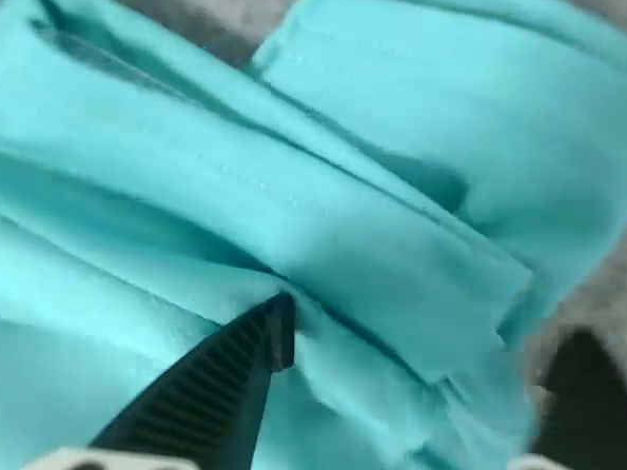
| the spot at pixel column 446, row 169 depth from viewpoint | 11 cm |
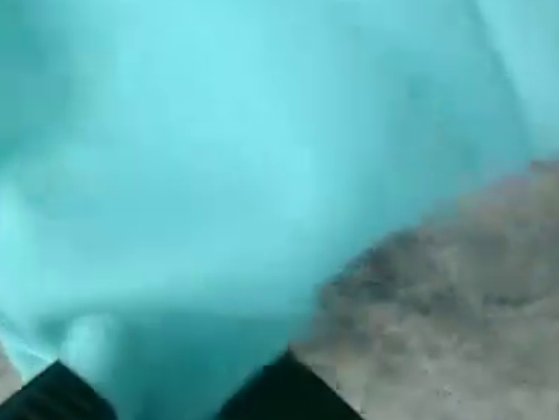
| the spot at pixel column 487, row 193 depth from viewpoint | 11 cm |
